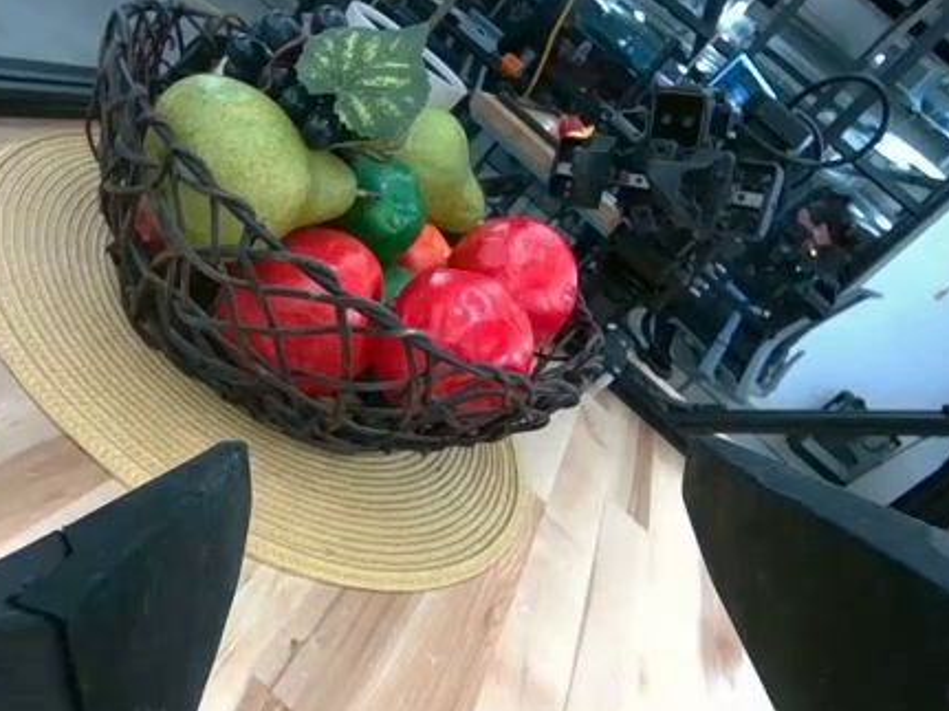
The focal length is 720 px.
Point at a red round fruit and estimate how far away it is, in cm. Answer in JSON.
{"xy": [511, 249], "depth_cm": 41.4}
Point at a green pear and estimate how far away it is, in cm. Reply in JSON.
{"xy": [232, 128], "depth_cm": 28.4}
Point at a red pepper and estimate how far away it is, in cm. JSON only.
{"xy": [452, 304], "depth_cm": 33.9}
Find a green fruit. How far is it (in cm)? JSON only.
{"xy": [432, 152], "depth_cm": 46.0}
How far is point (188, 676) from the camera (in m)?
0.084
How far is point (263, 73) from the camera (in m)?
0.324
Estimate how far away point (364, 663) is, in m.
0.292
